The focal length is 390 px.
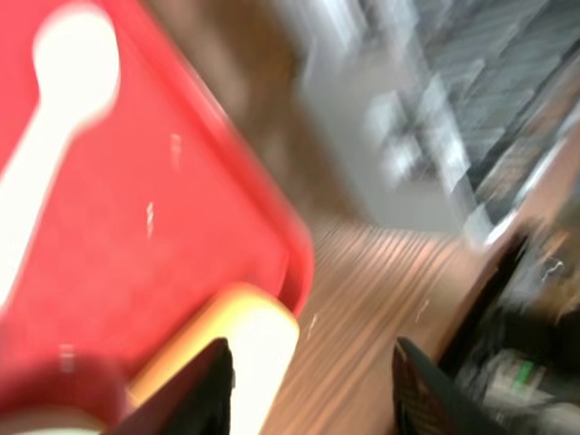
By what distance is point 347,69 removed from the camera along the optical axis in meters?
0.25

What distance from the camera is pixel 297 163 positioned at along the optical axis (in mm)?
309

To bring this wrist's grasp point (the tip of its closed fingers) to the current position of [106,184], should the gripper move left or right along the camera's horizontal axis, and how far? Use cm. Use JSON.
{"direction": "left", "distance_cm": 11.0}

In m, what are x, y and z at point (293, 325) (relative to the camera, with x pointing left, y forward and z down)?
(-0.002, 0.277, 0.076)

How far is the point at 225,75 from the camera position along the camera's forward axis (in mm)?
272

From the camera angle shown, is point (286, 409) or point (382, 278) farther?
point (382, 278)

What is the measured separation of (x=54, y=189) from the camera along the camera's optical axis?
0.22 meters

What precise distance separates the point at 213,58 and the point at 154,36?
0.04m

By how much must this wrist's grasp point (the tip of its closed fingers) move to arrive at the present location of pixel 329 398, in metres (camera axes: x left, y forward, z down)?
(-0.029, 0.243, 0.123)

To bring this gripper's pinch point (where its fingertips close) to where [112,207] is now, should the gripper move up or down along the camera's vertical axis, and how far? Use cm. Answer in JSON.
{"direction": "up", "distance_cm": 4.0}

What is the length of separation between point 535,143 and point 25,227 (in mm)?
354

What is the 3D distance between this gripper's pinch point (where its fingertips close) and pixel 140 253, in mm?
177

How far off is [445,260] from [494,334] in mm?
107

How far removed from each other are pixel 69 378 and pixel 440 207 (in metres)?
0.25

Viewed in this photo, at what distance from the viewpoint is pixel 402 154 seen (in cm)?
26.0

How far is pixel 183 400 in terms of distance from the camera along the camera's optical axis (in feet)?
0.21

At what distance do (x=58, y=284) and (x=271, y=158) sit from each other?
6.18 inches

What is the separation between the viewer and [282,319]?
0.27 m

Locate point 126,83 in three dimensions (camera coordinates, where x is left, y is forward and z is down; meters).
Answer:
(0.095, 0.233, -0.078)

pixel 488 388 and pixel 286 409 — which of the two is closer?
pixel 286 409

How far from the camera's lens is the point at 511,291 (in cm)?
46.4

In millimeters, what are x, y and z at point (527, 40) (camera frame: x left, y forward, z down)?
(-216, 342, -161)

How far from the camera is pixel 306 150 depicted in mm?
313

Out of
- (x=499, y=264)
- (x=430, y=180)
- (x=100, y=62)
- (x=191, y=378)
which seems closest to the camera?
(x=191, y=378)

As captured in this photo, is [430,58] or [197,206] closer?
[197,206]

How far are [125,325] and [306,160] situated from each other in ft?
0.57

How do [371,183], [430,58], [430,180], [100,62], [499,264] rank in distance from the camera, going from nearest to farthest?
1. [100,62]
2. [430,180]
3. [371,183]
4. [430,58]
5. [499,264]
